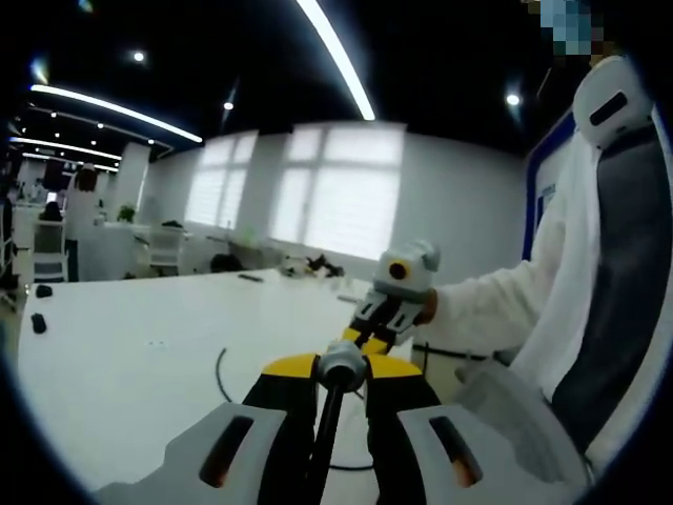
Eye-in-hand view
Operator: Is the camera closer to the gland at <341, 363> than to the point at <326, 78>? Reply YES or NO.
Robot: YES
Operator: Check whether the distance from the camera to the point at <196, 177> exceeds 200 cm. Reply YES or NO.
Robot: YES
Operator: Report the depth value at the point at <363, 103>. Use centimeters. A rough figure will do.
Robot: 192
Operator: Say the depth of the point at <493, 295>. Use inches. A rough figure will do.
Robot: 11
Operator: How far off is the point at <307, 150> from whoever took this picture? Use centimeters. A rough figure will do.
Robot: 281
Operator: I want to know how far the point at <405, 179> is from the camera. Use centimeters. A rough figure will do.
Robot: 242
